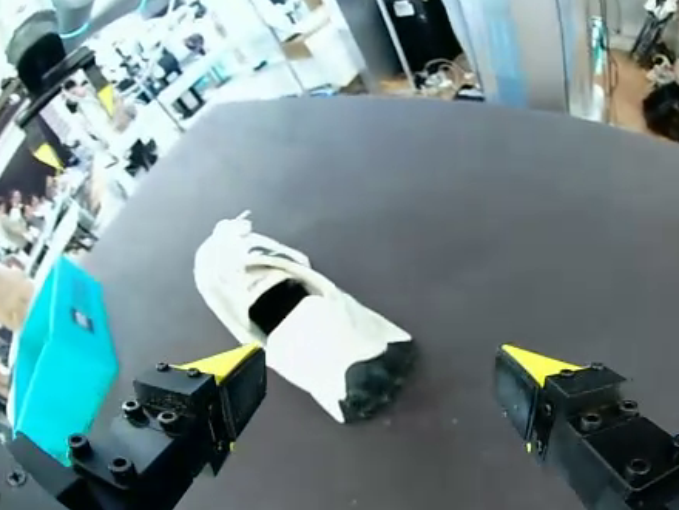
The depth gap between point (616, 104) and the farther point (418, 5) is 0.5 m.
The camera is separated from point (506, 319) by 0.2 m.
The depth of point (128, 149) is 1.9 m.
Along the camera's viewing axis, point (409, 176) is 0.4 m out.
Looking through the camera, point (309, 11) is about 2.3 m away.
